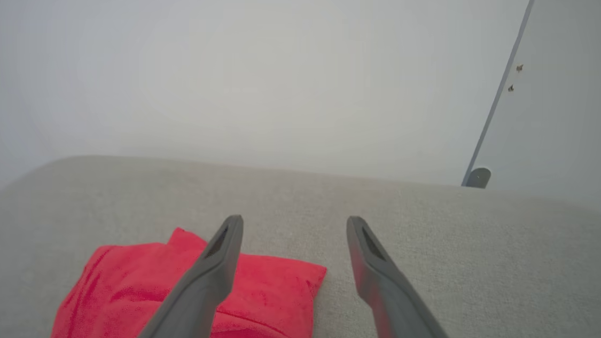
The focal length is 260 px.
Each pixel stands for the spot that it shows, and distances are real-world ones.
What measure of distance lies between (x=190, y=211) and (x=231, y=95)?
33.9 cm

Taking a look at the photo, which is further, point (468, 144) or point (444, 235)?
point (468, 144)

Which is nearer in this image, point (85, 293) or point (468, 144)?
point (85, 293)

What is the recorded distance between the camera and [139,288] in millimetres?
201

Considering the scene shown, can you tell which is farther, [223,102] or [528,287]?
[223,102]

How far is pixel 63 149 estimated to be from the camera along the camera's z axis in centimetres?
86.5

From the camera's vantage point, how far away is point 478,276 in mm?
259

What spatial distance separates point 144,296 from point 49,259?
22.1 centimetres

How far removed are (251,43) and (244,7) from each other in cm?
6.1

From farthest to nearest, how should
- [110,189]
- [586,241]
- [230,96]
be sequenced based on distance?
[230,96], [110,189], [586,241]

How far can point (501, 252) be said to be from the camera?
0.284 metres

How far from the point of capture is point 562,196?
59.4 centimetres

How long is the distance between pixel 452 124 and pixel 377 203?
0.282 m

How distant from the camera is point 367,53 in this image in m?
0.506

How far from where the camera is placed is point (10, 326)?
0.774 ft

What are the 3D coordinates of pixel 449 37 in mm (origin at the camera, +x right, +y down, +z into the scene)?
(246, -218, 462)

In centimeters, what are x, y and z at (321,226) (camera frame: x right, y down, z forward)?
(2.6, 7.2, 32.7)

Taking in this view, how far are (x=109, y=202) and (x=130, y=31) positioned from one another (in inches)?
16.41

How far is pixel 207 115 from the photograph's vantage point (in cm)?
66.3

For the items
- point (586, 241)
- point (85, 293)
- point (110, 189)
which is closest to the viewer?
point (85, 293)

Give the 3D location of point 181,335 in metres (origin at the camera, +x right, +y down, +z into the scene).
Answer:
(-0.028, 0.039, 0.057)

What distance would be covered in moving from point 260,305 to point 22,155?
4.204ft

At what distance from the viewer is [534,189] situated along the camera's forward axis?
1.997 feet
